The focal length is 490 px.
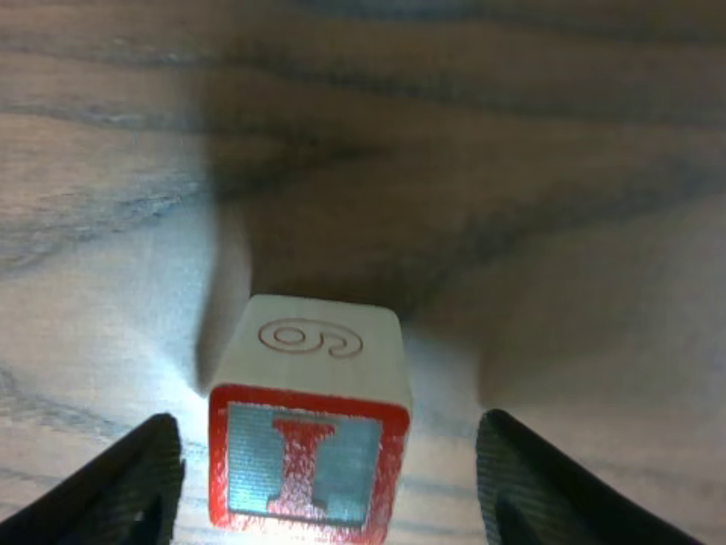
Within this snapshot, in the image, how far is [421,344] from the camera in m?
0.101

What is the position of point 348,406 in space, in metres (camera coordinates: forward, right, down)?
(0.070, -0.002, 0.019)

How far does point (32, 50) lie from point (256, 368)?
0.219 feet

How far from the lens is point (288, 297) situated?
9.6cm

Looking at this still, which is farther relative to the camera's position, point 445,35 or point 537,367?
point 537,367

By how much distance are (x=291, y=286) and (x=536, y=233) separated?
0.154 feet

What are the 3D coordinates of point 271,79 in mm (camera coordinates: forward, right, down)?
(82, -16, -33)

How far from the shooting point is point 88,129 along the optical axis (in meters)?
0.084

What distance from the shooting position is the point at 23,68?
0.080 m

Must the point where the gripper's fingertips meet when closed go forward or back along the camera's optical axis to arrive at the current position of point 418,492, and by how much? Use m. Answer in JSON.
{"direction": "forward", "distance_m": 0.022}

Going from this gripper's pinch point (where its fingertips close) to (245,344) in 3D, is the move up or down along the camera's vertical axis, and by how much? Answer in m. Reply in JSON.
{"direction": "up", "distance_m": 0.023}

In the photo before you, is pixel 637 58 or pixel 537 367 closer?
pixel 637 58

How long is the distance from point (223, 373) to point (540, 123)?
6.6 centimetres

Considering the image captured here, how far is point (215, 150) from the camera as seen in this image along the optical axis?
0.086 m

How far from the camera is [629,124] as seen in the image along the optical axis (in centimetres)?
8.6

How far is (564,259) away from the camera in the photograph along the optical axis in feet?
0.311

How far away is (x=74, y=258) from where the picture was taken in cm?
9.3

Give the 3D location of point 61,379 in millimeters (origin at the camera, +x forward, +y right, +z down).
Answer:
(104, -68, 24)

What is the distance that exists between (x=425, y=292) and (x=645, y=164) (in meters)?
0.044

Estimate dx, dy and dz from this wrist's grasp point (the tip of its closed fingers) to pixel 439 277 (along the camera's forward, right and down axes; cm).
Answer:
(0.1, 2.3, -3.3)

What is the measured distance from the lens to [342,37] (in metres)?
0.080

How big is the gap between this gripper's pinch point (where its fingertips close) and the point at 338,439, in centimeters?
2.5

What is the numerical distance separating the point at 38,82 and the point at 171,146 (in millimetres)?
25
